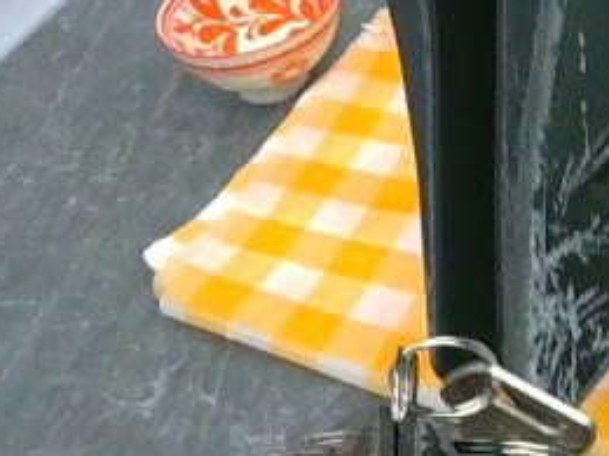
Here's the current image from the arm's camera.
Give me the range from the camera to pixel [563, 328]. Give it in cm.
Its depth is about 13.7 cm.
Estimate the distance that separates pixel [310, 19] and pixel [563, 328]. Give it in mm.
It comes to 496 mm.
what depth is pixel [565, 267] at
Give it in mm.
Estimated at 138 mm.
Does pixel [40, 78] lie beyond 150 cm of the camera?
no
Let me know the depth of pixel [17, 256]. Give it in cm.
Estimated at 55.4 cm.
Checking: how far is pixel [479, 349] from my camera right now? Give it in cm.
The depth is 14.5 cm.
